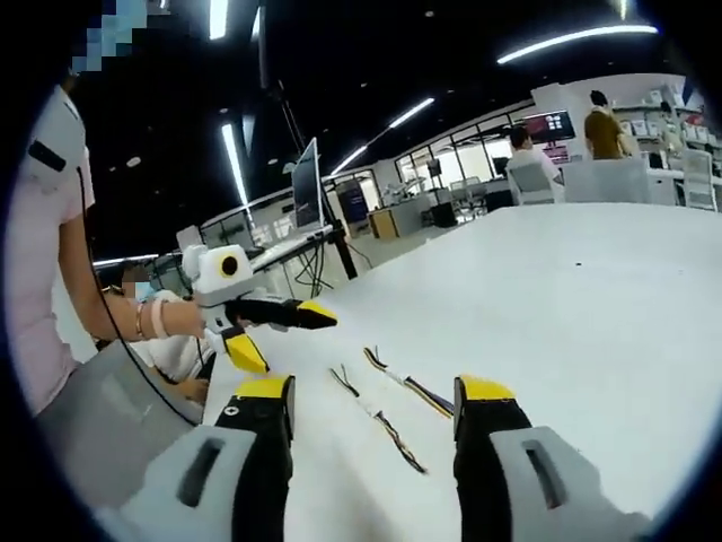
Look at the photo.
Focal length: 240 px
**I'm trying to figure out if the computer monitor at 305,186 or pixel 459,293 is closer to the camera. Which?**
Pixel 459,293.

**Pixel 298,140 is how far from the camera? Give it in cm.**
67.9 cm.

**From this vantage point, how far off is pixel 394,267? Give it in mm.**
631 mm.

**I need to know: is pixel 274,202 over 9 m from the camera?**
Nope.

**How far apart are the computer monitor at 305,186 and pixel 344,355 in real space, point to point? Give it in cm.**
57.9 cm.

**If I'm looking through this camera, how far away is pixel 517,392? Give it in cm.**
15.6 cm.

